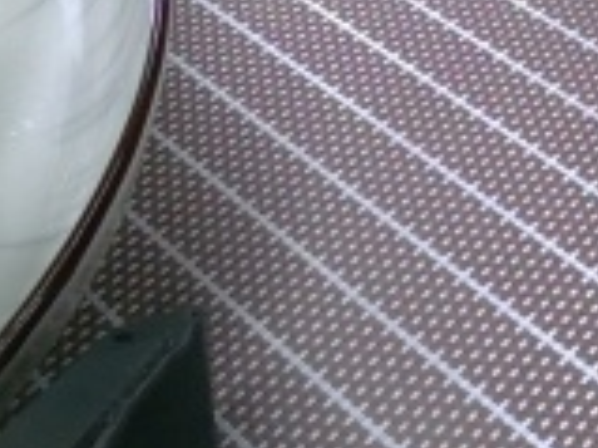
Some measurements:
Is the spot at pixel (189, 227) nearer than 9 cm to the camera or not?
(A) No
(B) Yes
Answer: A
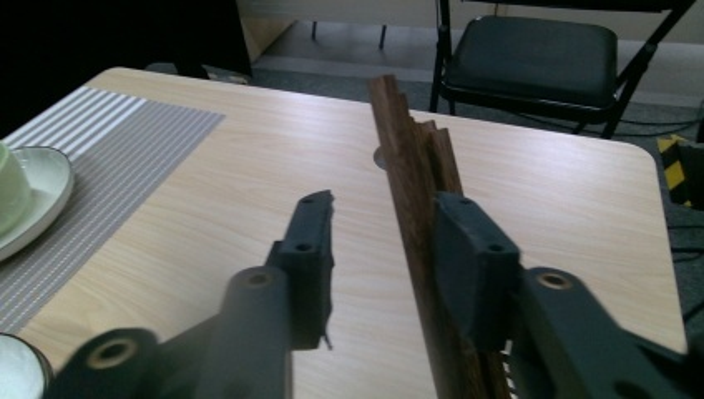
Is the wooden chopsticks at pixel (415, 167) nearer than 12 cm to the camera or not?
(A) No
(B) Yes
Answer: B
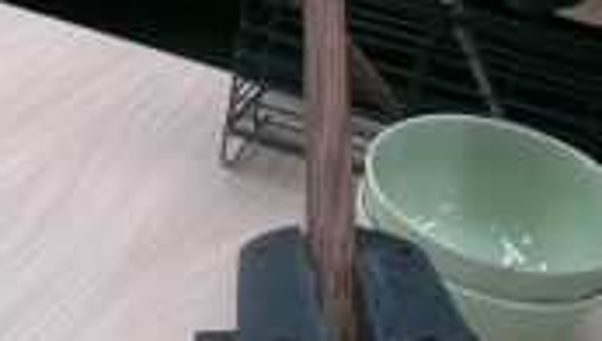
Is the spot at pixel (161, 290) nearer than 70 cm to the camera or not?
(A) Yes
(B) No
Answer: A
